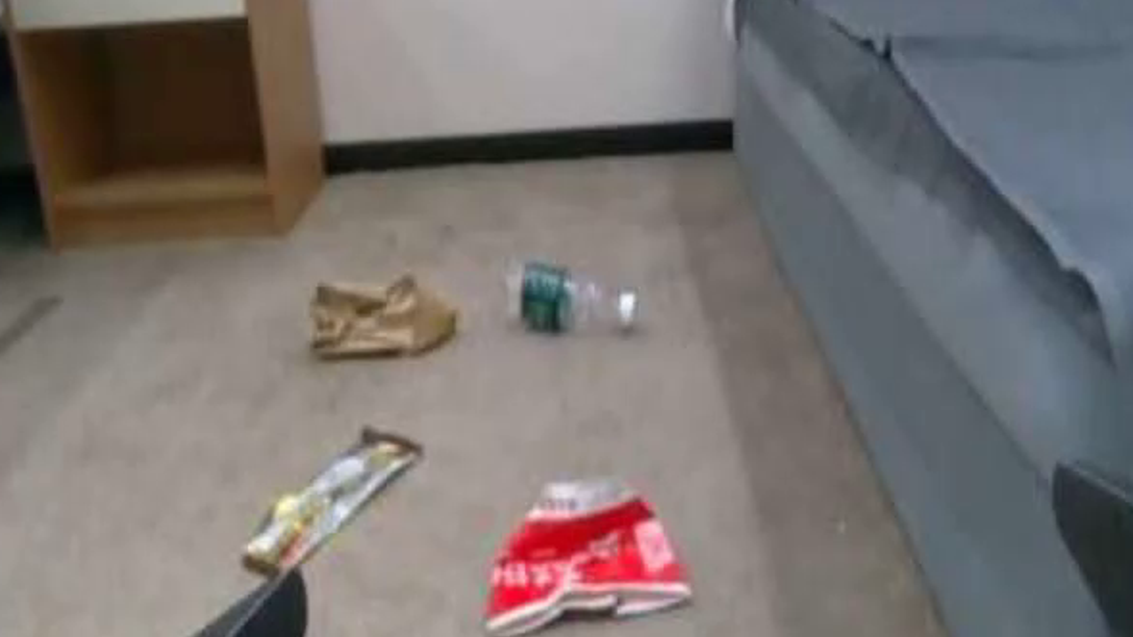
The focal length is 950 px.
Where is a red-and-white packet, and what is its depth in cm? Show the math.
Position in the image: (589, 580)
Opposite edges: (492, 567), (669, 537)
Size in the image = sqrt((669 - 492)^2 + (567 - 537)^2) = 180 px
Real size: about 14.8 cm
Distance = focal length * real size / size in the image = 950 * 14.8 / 180 = 78.1 cm
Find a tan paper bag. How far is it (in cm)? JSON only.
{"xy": [381, 316], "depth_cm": 116.4}
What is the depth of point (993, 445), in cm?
57.0
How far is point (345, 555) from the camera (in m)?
0.837
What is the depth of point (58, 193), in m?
1.552
